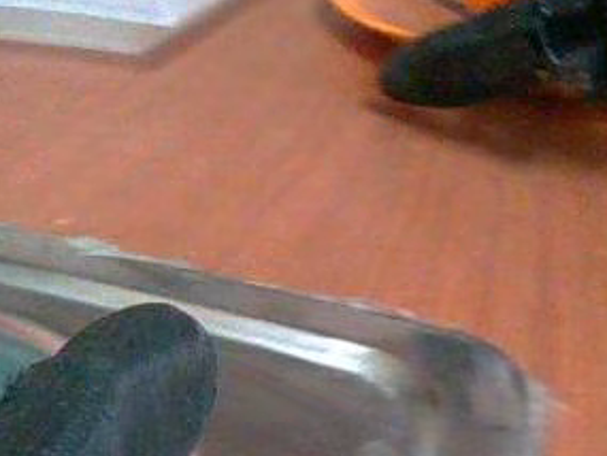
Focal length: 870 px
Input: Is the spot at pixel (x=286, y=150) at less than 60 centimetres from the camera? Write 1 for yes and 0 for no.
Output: 1
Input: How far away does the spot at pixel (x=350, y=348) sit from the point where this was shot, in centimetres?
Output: 19.1 centimetres
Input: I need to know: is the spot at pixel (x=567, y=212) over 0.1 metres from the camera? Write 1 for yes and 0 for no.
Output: 1
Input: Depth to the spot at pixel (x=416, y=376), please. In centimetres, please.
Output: 18.5 centimetres
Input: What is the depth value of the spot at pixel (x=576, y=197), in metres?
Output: 0.288 metres
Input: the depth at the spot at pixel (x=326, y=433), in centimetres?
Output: 17.1 centimetres
